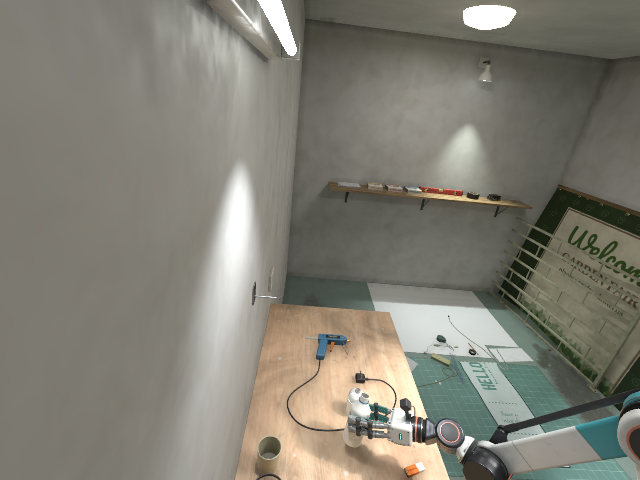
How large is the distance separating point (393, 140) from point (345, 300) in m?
1.65

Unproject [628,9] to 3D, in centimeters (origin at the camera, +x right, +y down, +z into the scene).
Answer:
(160.6, -120.0, 164.7)

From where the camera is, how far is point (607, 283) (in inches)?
95.73

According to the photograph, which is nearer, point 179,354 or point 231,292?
point 179,354

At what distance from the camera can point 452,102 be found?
9.486 ft

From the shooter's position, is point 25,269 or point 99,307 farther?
point 99,307

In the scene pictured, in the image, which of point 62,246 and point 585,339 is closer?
point 62,246

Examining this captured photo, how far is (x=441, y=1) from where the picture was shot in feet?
6.07

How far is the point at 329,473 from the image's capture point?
35.65 inches

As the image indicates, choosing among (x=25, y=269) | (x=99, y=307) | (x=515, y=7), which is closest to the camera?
(x=25, y=269)

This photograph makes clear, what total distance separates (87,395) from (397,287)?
3.58 meters

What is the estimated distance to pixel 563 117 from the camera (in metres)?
2.96

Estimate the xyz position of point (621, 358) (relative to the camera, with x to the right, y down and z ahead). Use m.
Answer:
(2.247, 0.883, 2.357)

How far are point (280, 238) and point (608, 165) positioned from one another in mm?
2901

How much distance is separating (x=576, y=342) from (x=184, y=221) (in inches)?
137.65

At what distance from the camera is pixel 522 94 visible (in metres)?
2.88

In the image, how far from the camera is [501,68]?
2787 mm

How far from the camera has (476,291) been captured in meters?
3.72

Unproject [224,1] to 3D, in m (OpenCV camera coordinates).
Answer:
(-0.097, -0.243, 0.322)

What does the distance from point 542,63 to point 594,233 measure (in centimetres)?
155.5

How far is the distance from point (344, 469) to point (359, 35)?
2972mm

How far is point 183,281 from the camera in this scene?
13.76 inches

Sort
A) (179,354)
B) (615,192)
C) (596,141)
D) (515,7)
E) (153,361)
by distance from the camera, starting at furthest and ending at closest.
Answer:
(596,141) > (615,192) > (515,7) > (179,354) > (153,361)
